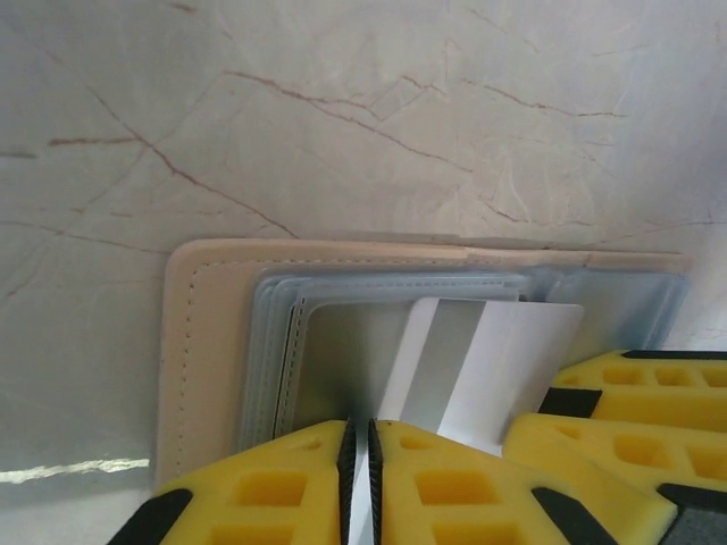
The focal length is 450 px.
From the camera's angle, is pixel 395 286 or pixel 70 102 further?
pixel 395 286

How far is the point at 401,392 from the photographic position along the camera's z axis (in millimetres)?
101

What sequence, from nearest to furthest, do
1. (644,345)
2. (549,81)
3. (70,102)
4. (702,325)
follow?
1. (70,102)
2. (549,81)
3. (644,345)
4. (702,325)

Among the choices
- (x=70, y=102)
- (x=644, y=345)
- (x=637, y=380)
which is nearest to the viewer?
(x=70, y=102)

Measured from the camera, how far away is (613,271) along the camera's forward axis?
0.126 m

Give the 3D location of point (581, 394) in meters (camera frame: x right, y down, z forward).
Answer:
(0.060, 0.032, 0.119)

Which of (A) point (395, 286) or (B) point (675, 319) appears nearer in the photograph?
(A) point (395, 286)

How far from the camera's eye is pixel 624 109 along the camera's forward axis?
0.101 m

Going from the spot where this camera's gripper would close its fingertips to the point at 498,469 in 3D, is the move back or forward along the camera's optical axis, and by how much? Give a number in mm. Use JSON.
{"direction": "back", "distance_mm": 25}

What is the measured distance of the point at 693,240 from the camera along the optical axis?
0.143 m

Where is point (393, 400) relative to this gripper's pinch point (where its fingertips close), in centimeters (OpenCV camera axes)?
(0.7, -0.7, 0.8)

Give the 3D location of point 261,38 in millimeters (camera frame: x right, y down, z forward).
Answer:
(-13, -32, 61)

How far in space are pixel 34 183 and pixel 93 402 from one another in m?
0.037

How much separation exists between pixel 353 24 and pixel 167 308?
52mm

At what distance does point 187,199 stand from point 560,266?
0.091m

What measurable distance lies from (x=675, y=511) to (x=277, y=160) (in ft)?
0.308

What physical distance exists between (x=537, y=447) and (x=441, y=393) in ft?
0.089

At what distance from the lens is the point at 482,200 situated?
93 millimetres

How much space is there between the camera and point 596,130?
9.9 cm

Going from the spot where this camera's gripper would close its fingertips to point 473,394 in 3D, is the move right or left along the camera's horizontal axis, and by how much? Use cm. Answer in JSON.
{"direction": "right", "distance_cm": 2.8}

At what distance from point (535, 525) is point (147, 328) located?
6.3cm

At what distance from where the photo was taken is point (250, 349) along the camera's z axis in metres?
0.081

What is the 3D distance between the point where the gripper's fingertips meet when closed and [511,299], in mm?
49

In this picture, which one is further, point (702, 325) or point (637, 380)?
point (702, 325)

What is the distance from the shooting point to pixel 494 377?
0.111 meters

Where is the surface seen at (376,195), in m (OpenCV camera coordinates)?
(0.004, -0.014, 0.080)

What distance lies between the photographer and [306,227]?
0.077 meters
